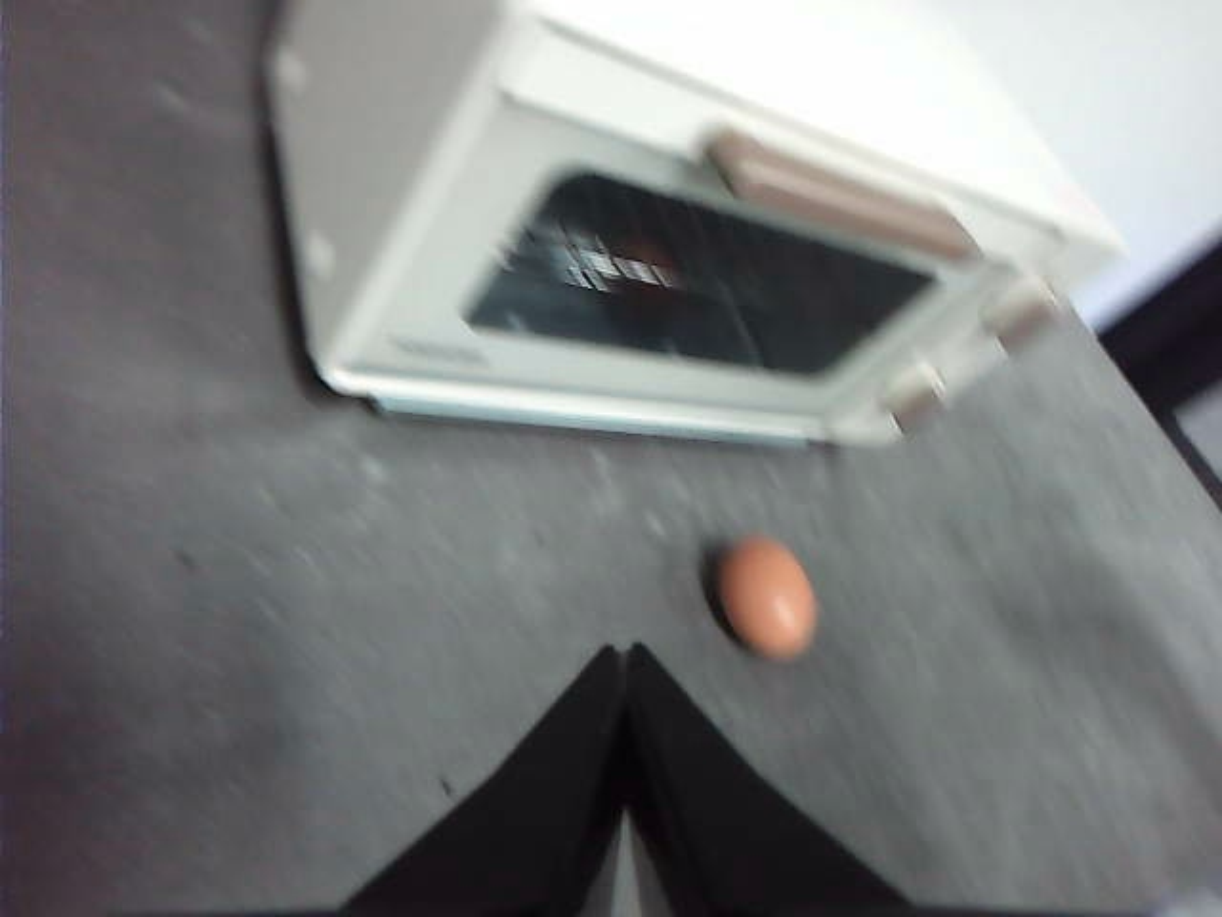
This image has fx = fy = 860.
The real-world width of the egg at (766, 593) is close to two inches.
In terms of distance to the camera, between the egg at (766, 593) and the handle at (770, 180) the larger belongs to the egg.
